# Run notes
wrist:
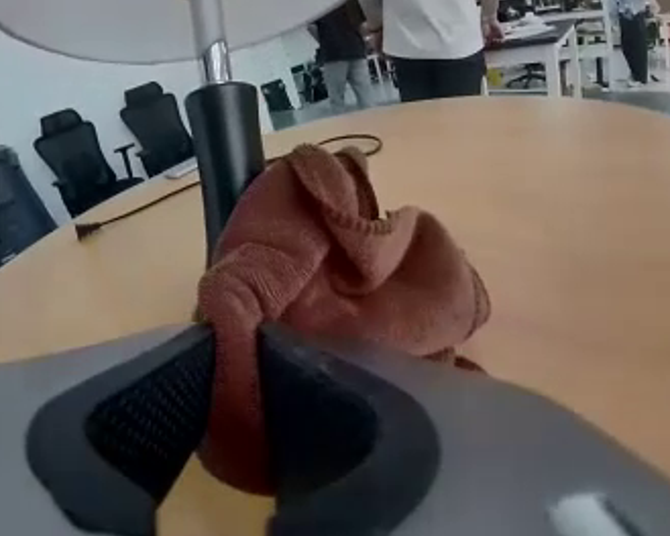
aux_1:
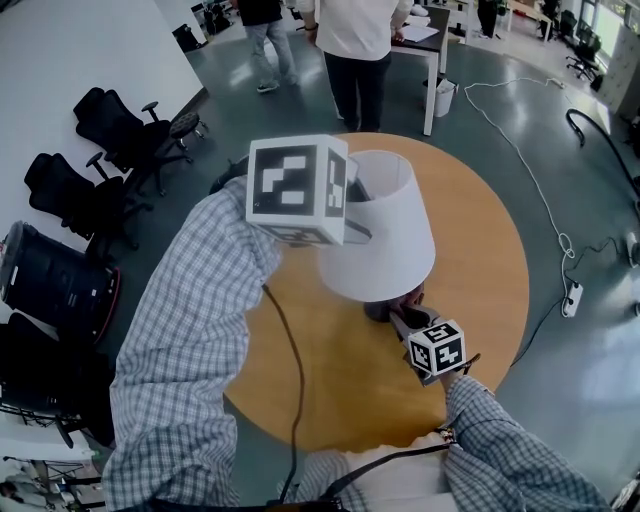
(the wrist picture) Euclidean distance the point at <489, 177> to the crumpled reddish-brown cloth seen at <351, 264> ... 21.4 cm
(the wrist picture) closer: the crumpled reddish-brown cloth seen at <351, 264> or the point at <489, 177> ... the crumpled reddish-brown cloth seen at <351, 264>
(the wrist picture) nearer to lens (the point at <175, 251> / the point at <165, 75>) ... the point at <175, 251>
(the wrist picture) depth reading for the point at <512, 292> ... 16.9 cm
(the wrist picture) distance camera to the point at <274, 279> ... 11.4 cm
